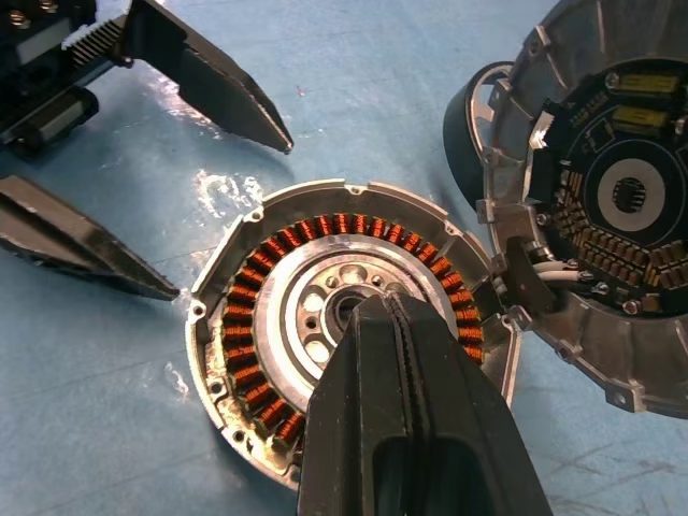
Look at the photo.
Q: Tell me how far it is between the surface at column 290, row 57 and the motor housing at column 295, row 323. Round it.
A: 15 cm.
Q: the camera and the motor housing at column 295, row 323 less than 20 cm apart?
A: Yes.
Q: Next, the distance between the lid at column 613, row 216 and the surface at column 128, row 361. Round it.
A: 14 cm.
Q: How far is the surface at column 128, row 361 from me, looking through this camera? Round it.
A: 14 cm.
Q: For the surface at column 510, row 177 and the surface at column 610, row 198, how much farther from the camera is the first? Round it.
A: 2 cm.
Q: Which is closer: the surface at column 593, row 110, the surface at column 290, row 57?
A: The surface at column 593, row 110.
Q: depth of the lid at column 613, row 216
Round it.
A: 10 cm.
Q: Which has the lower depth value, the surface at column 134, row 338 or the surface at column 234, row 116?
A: The surface at column 134, row 338.
